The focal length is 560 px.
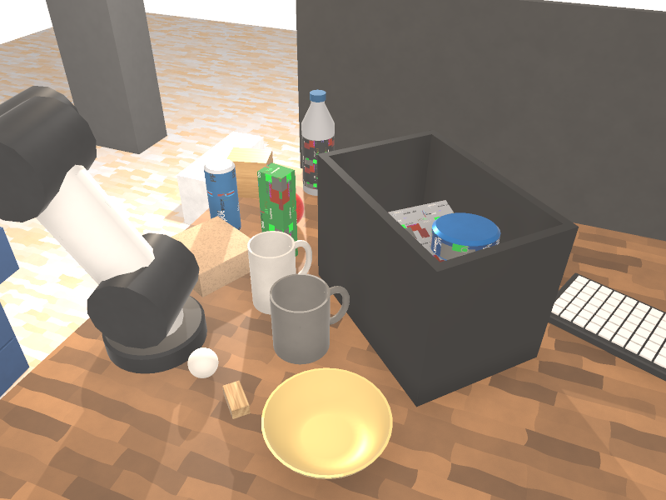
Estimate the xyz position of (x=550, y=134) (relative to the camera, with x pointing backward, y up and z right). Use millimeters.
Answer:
(-1225, 252, 476)

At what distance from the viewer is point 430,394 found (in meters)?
0.71

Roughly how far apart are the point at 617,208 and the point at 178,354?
1015mm

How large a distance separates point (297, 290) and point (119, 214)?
0.844 feet

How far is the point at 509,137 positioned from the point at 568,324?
1.880 ft

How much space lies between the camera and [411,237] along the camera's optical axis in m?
0.64

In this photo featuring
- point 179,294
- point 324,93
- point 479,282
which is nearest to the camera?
point 479,282

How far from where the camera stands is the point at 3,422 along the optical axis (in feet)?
2.27

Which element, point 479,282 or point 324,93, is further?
point 324,93

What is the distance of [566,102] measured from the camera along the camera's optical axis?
1.18 meters

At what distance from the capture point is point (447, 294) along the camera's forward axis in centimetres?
61.6

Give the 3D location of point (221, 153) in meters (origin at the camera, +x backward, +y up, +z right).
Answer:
(-2.756, 0.473, -0.551)

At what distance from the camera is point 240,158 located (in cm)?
109.2

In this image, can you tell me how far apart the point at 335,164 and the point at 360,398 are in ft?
1.03

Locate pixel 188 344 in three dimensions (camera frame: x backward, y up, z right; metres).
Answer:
(-0.759, -0.128, -0.196)

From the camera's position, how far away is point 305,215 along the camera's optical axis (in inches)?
42.49

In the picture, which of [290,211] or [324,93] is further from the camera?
[324,93]

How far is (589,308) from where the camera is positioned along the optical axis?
0.85m

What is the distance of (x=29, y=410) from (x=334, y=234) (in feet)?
1.51

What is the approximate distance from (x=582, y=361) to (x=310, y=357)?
379mm

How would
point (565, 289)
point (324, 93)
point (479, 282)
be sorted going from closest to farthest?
point (479, 282) < point (565, 289) < point (324, 93)

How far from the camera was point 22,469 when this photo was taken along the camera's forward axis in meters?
0.64

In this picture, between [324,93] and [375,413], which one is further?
[324,93]
